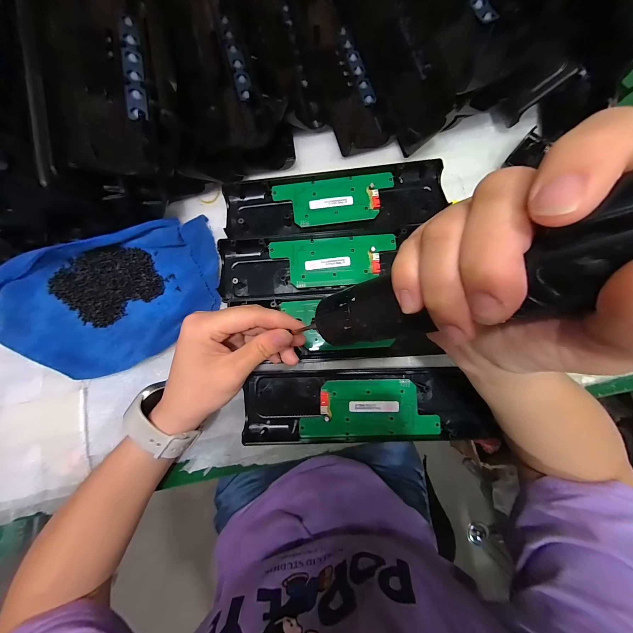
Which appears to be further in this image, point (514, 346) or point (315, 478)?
point (315, 478)

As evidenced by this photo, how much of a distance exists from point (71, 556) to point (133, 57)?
459 millimetres

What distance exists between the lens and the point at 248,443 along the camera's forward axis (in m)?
0.27

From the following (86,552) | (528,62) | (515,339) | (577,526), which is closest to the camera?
(515,339)

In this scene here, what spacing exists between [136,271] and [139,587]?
1.35 metres

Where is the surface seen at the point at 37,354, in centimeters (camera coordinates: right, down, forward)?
(-28.4, 3.8, 28.6)

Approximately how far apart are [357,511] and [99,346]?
1.197ft

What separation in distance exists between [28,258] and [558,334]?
0.44 metres

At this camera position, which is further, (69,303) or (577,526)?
(69,303)

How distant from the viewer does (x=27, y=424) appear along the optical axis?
0.949 feet

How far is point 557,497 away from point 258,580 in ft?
0.88

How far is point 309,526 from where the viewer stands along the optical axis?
13.35 inches

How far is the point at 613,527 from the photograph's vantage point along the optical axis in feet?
0.64

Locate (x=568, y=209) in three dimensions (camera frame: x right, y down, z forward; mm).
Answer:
(64, -27, 72)

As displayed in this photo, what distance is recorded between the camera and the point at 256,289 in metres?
0.31

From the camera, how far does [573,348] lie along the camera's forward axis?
0.322 feet

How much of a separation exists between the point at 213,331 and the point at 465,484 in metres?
1.15

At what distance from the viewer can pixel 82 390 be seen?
29.5 centimetres

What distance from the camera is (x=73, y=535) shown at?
8.86 inches

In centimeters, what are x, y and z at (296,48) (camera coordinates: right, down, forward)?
(-2.5, -33.5, 35.2)

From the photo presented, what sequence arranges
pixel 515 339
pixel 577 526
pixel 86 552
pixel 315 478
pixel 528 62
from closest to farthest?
pixel 515 339
pixel 577 526
pixel 86 552
pixel 528 62
pixel 315 478

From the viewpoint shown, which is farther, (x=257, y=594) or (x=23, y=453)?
(x=23, y=453)

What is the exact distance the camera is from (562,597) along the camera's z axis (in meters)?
0.18
